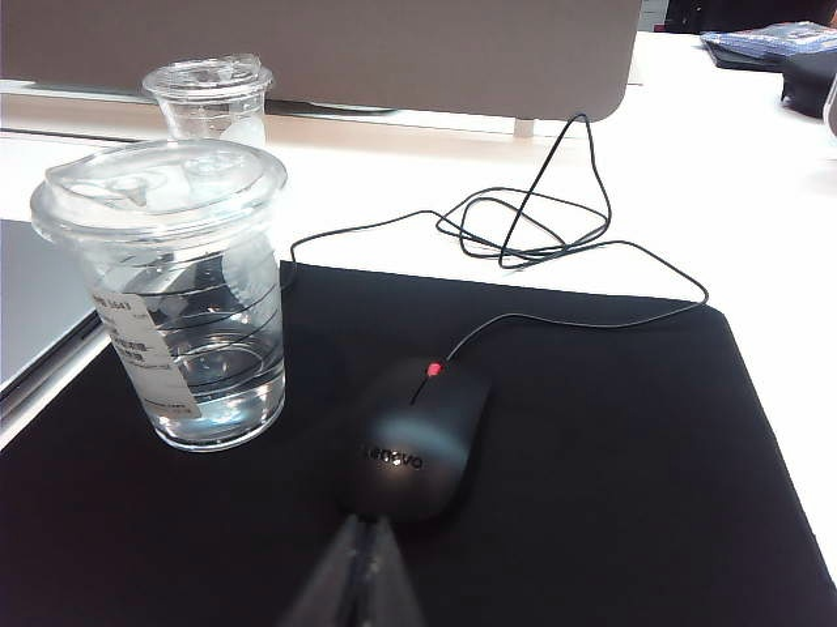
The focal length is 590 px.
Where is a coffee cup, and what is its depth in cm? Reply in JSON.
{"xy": [185, 289], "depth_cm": 23.1}
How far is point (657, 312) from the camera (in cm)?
38.8
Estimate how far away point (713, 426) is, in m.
0.305
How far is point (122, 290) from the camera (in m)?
0.225
